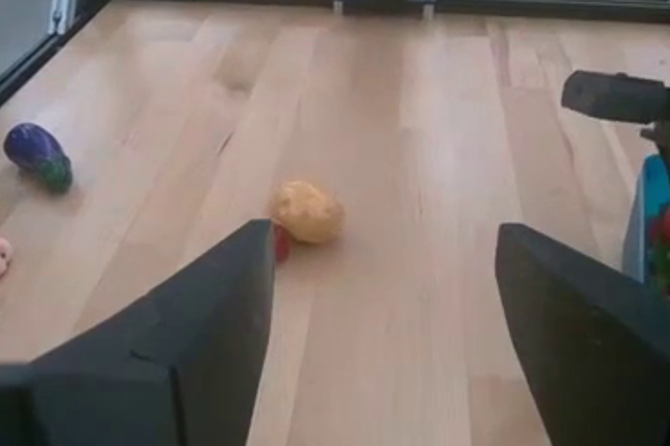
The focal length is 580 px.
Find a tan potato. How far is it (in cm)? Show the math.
Location: (304, 206)
Edges: (275, 195), (339, 232)
Span in the image = √((339 − 275)² + (232 − 195)²) = 74 px
Real span ≈ 5.1 cm
Distance = focal length × real span / span in the image = 580 × 5.1 / 74 = 40.0 cm
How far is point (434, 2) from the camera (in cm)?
68.7
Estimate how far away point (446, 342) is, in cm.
34.4
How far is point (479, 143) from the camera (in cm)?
49.8
